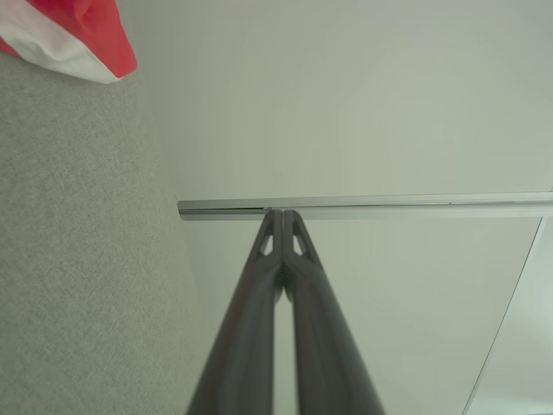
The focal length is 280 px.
Estimate depth: point <129, 172>. In centimetres, please. 28.0
How much further from the camera does point <514, 51> appear to be than point <135, 335>? In centimetres, please. 18.3
Which is closest to the camera between point <118, 34> and point <283, 150>? point <118, 34>
